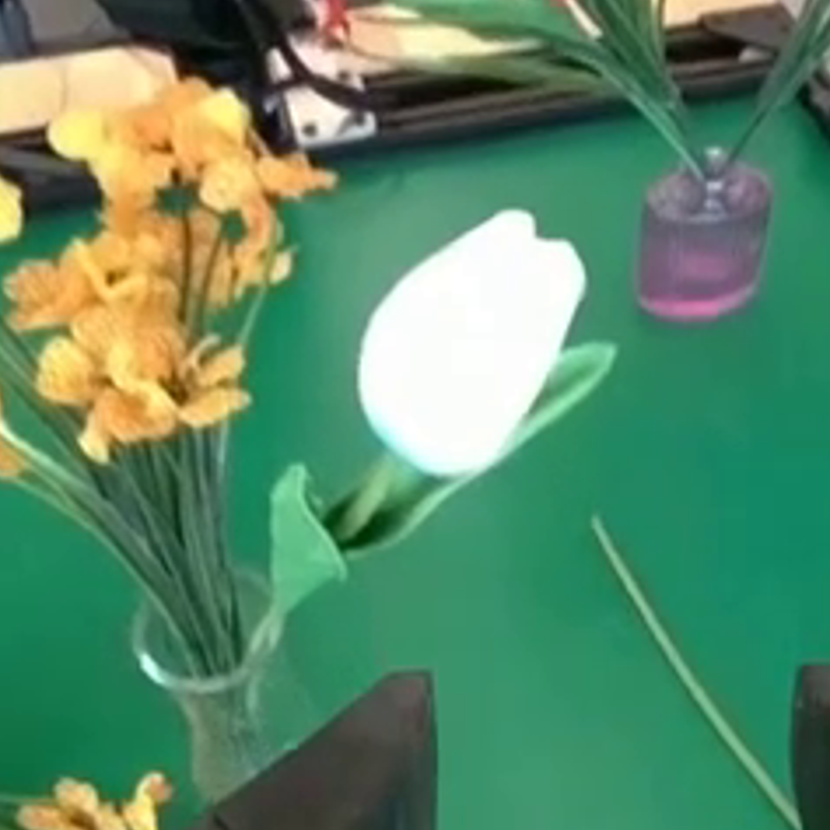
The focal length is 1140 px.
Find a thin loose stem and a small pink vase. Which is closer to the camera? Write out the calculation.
Thin loose stem: pixel (716, 719), depth ≈ 47.6 cm
Small pink vase: pixel (705, 243), depth ≈ 57.6 cm
Depths: 47.6 < 57.6
Answer: thin loose stem
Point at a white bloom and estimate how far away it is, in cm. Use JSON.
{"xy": [467, 341], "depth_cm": 19.2}
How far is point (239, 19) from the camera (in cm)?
63.9
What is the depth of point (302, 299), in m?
0.645
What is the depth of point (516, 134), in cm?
73.5
